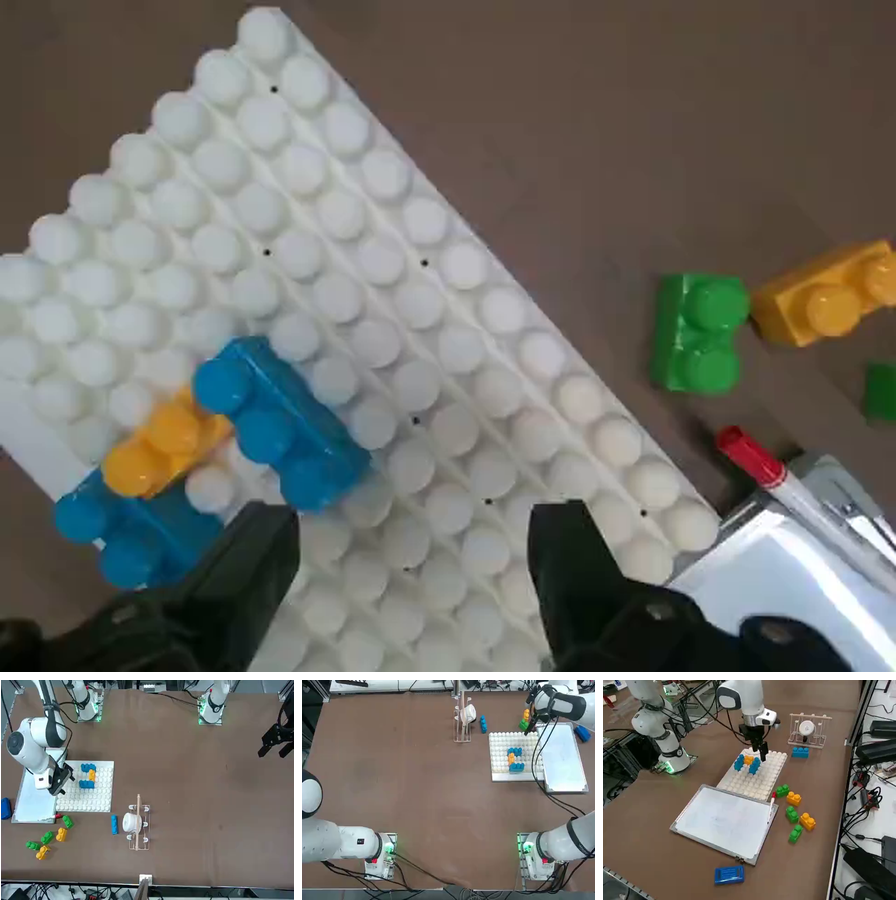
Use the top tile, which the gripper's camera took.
Any idea how wide the green block seen at (694, 331) is? -> 1.7 inches.
What's the depth of the white baseplate seen at (408, 280) in this frame? -> 11.5 inches.
